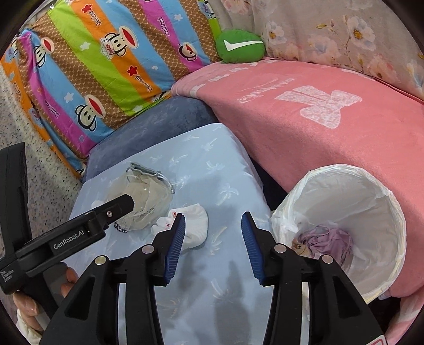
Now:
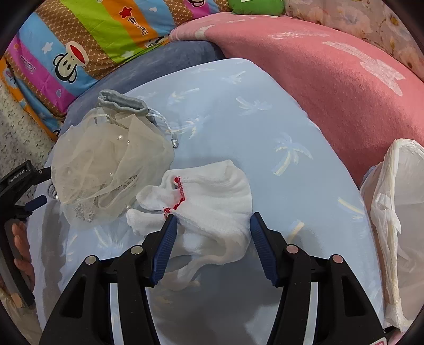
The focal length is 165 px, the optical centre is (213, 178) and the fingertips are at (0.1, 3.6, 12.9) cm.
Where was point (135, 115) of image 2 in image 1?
[151, 178]
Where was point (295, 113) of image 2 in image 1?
[237, 169]
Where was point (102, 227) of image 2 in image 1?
[133, 233]
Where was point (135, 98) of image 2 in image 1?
[150, 168]
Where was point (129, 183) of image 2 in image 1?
[150, 212]
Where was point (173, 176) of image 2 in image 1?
[173, 211]
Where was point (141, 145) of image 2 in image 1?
[155, 193]
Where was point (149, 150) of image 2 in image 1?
[159, 196]
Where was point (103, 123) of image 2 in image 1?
[133, 180]
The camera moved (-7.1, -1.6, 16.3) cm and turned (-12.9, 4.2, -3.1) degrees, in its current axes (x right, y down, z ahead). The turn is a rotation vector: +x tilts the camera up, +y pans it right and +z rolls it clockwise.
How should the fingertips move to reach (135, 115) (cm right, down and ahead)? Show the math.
Match in image 1: (151, 178)
Lens distortion: too large to triangulate
Depth ≈ 14.8 cm
Right of the camera ≈ -8.1 cm
Down from the camera ≈ -6.5 cm
Offset = (right, down, depth) − fingertips = (-8.1, -6.5, 14.8) − (0.1, 3.6, 12.9) = (-8.2, -10.1, 1.9) cm
Between the fingers? no
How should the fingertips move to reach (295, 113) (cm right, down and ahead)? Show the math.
Match in image 1: (237, 169)
Lens distortion: too large to triangulate
Depth ≈ 17.3 cm
Right of the camera ≈ 10.1 cm
Down from the camera ≈ -8.0 cm
Offset = (right, down, depth) − fingertips = (10.1, -8.0, 17.3) − (0.1, 3.6, 12.9) = (10.0, -11.6, 4.4) cm
Between the fingers? no
